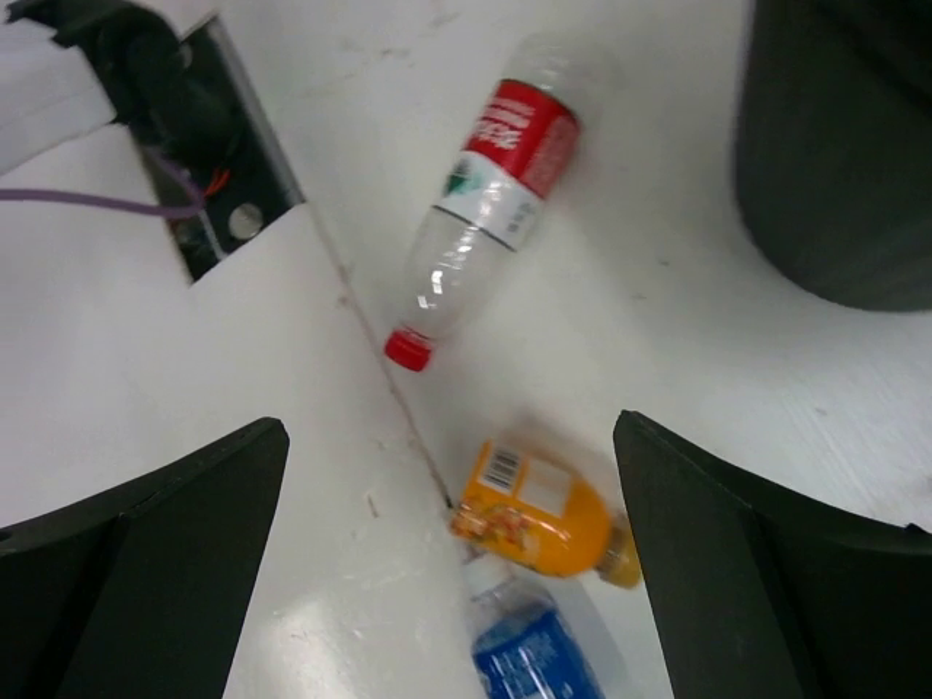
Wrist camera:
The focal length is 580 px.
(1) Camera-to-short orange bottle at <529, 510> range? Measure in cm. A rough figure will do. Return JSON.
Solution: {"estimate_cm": 32}
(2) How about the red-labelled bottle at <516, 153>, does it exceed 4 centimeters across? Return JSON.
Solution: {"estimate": true}
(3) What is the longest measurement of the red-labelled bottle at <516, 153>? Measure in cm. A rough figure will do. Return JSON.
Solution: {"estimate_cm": 26}
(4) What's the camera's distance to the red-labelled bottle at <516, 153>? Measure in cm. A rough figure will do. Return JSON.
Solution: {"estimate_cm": 34}
